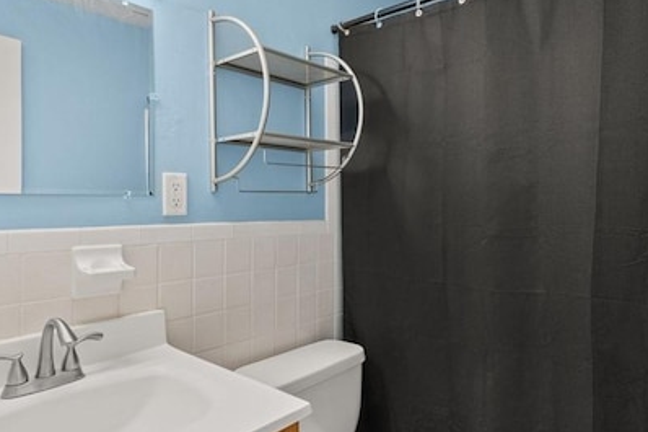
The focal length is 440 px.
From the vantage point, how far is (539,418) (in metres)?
1.28

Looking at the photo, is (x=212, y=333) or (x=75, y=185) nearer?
(x=75, y=185)

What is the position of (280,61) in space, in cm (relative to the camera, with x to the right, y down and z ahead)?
(-14, -48, 135)

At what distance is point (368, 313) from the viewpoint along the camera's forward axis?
1641mm

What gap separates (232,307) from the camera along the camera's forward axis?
4.32 ft

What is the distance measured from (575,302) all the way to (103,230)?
123 cm

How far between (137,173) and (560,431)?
1.33 m

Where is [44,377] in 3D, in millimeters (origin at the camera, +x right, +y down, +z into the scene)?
(-573, 329, 885)

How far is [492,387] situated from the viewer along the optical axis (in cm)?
136

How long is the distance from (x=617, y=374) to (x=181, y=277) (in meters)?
1.16

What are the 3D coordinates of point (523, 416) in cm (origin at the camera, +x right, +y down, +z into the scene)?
(57, 57, 131)

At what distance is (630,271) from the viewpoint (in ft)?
3.76

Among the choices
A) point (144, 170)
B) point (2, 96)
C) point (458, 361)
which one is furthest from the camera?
point (458, 361)

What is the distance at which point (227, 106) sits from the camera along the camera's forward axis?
1315mm

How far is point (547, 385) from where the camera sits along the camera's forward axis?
1.27 meters

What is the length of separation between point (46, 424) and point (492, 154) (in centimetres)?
131

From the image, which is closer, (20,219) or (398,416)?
(20,219)

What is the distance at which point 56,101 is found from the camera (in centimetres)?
98

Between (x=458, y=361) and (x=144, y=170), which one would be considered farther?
(x=458, y=361)

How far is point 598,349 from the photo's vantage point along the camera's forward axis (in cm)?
119

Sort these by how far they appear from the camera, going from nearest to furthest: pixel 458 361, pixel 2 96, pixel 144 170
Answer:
pixel 2 96 < pixel 144 170 < pixel 458 361

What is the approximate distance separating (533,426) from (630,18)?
1105 mm

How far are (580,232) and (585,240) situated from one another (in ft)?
0.08
